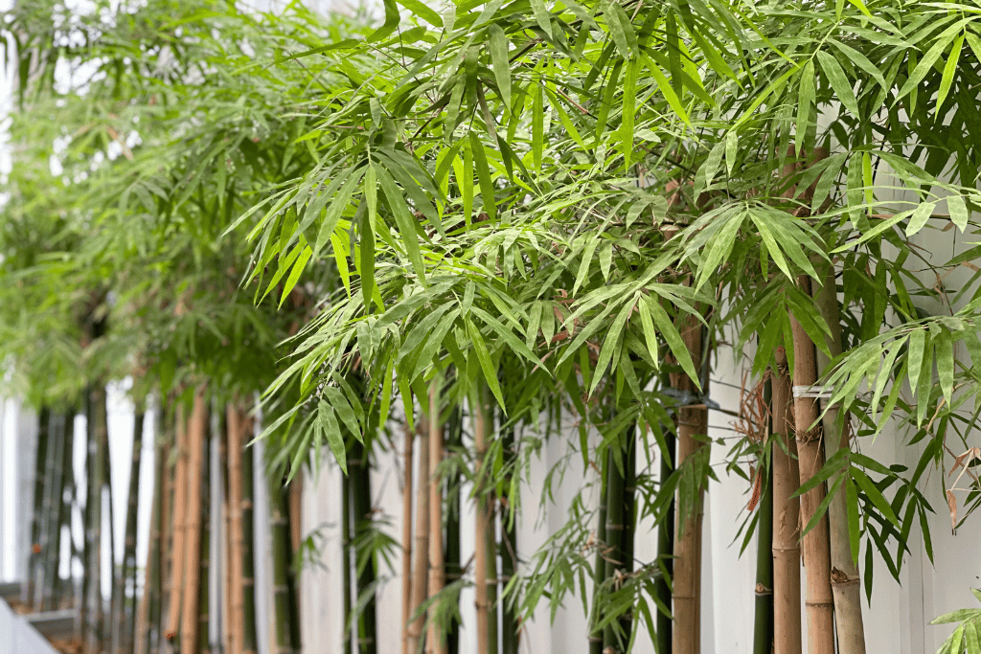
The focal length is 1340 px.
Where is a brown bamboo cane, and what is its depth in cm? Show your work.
Pixel: (178, 527)
Edges: (172, 641), (180, 407)
Apparent size = √((180 − 172)² + (641 − 407)²) = 234 px
Physical size ≈ 72.9 cm
Distance from the camera = focal length × physical size ÷ apparent size = 1340 × 72.9 ÷ 234 = 417.5 cm
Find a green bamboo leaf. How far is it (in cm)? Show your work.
Pixel: (500, 62)
Edges: (493, 24), (508, 107)
Apparent size = √((508 − 493)² + (107 − 24)²) = 84 px
Physical size ≈ 13.3 cm
Distance from the camera = focal length × physical size ÷ apparent size = 1340 × 13.3 ÷ 84 = 212.2 cm
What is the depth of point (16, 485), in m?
6.229
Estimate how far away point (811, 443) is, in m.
2.327
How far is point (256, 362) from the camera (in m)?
3.212
